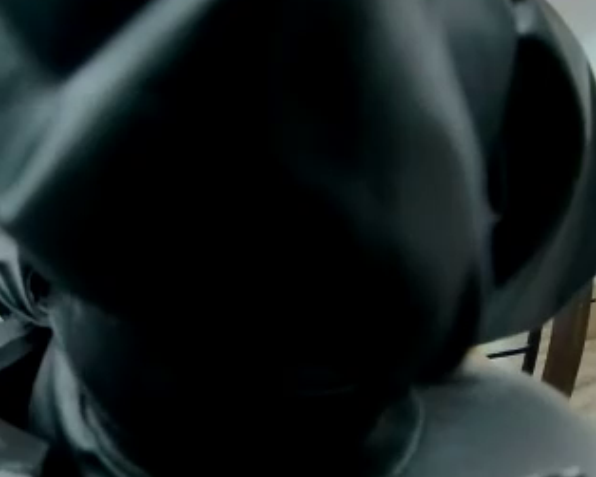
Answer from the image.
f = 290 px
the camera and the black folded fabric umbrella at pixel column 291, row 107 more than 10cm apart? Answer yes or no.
no
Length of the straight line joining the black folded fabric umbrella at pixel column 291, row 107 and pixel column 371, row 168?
2.7cm
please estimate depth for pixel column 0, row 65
That's 3.9cm.
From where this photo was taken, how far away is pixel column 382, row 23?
Close to 6.9cm.
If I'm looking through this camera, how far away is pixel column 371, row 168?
The depth is 8.1cm.
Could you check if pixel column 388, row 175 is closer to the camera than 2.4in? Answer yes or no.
no
